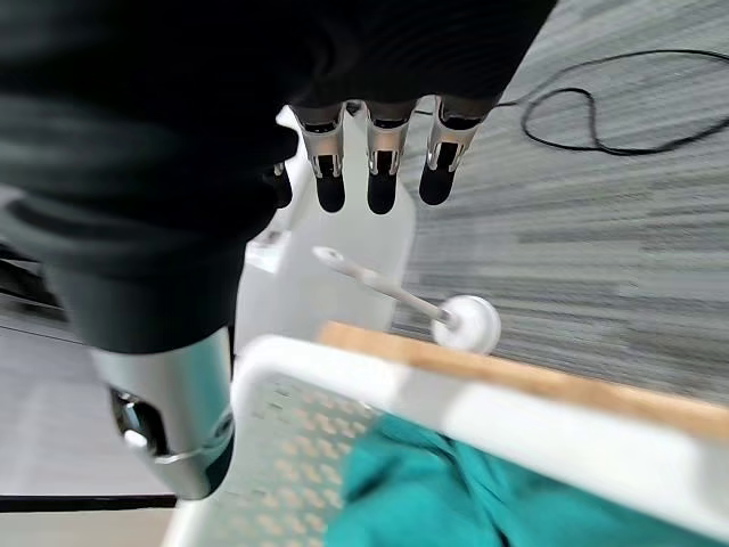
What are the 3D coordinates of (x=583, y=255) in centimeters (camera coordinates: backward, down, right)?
(-63.9, -6.3, 42.0)

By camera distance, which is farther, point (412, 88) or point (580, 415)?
point (580, 415)

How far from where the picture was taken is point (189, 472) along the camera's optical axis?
0.279ft

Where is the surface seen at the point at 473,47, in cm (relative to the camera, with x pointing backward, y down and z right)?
(-7.3, -5.0, 2.6)

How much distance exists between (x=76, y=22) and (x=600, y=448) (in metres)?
0.175

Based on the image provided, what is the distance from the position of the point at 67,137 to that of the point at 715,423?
250 mm

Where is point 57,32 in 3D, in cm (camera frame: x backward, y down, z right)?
(-4.3, -3.1, -3.5)

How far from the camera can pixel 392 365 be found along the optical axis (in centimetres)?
19.5

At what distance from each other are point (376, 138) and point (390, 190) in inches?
1.41

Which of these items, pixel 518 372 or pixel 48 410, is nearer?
pixel 518 372

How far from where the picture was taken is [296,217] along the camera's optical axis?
2.129 ft

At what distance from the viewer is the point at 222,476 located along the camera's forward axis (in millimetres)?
101

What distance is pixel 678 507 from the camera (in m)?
0.111

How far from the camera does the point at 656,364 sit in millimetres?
526

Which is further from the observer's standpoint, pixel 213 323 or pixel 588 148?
pixel 588 148

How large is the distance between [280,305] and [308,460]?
1.247ft

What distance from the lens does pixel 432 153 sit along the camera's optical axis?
158 mm

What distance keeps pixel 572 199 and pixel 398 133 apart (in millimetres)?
672

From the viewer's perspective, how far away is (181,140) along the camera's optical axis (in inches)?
2.00

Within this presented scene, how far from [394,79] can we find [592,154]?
0.780m

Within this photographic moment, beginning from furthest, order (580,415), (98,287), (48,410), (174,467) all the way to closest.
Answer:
1. (48,410)
2. (580,415)
3. (174,467)
4. (98,287)

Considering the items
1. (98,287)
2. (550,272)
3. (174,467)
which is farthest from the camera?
(550,272)

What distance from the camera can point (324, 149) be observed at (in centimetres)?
15.6
